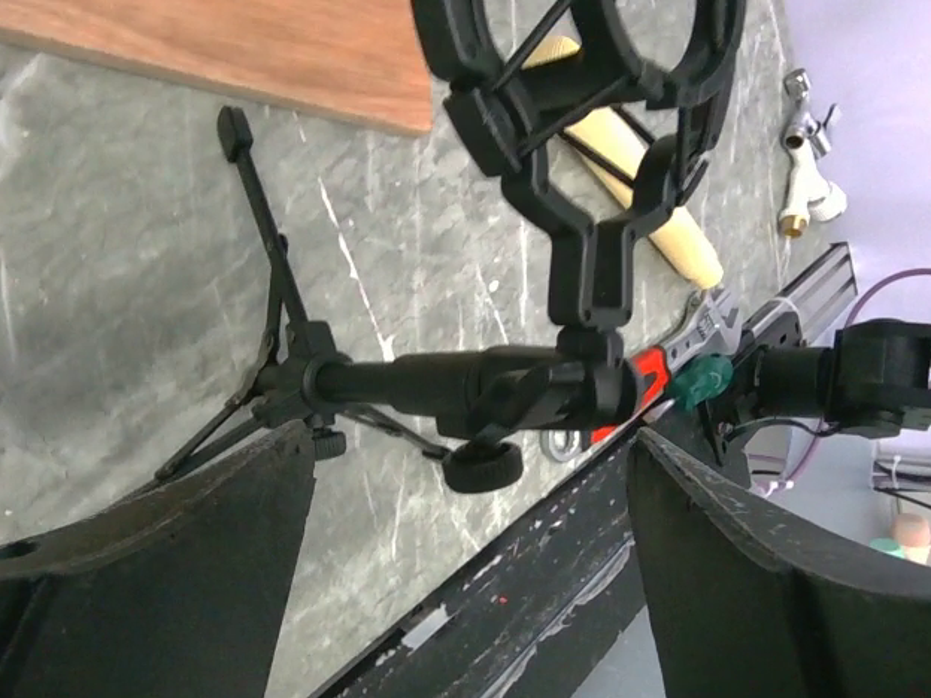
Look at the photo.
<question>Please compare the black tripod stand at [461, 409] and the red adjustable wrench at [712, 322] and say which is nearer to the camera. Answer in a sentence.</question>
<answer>Of the black tripod stand at [461, 409] and the red adjustable wrench at [712, 322], the one in front from the camera's view is the black tripod stand.</answer>
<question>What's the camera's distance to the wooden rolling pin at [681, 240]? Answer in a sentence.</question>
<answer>In camera coordinates, the wooden rolling pin at [681, 240] has a depth of 471 millimetres.</answer>
